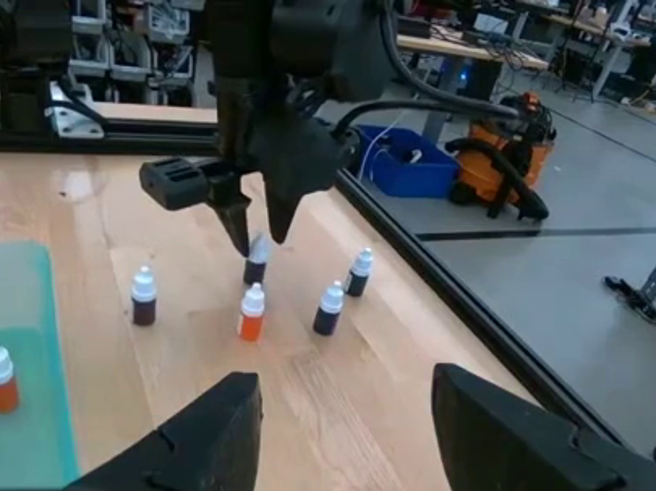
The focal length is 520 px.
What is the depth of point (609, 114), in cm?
530.0
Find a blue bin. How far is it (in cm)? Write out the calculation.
Position in the image: (421, 179)
Endpoints: (363, 159), (459, 168)
Size in pixels = √((459 - 363)² + (168 - 159)²) = 96 px
Physical size ≈ 51.5 cm
Depth = focal length × physical size / size in pixels = 520 × 51.5 / 96 = 279.0 cm
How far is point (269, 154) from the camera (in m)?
0.378
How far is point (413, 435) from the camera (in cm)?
37.1
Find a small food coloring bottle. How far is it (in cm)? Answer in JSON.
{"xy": [253, 305], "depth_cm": 40.1}
